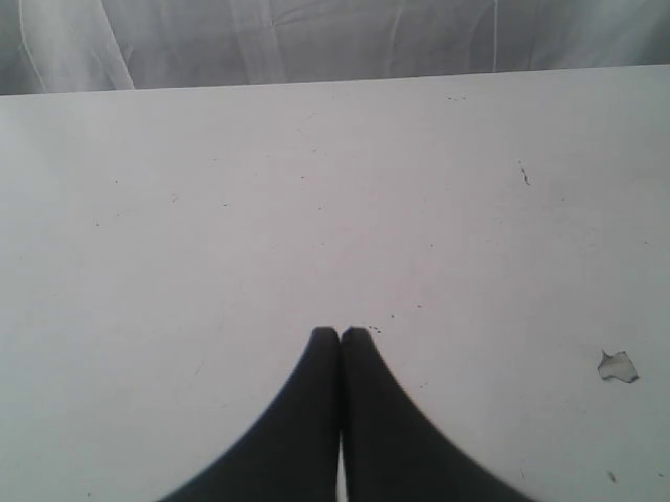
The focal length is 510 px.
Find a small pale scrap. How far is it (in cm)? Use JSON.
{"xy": [619, 367], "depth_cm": 29.9}
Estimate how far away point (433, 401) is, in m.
0.289
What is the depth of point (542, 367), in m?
0.302
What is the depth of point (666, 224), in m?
0.401
